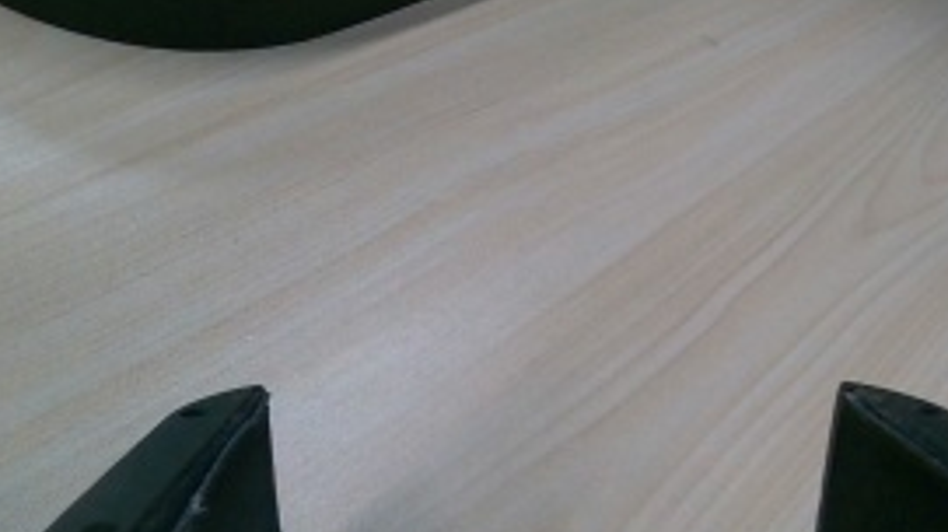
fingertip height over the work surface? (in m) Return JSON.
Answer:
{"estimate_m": 0.040}
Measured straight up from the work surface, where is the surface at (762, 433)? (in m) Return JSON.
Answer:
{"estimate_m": 0.000}
